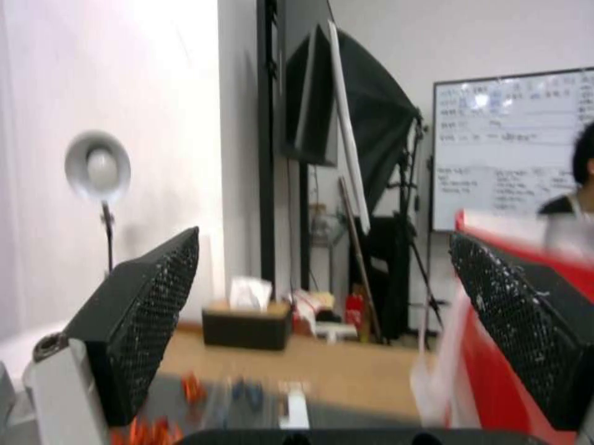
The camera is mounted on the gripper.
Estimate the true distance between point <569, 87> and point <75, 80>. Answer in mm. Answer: 2817 millimetres.
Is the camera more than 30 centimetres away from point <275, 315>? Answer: Yes.
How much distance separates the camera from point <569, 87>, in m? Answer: 2.015 metres.
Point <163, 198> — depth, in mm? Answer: 954 millimetres.
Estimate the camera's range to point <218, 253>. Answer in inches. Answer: 35.6 inches.
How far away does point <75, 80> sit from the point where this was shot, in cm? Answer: 100.0 centimetres.
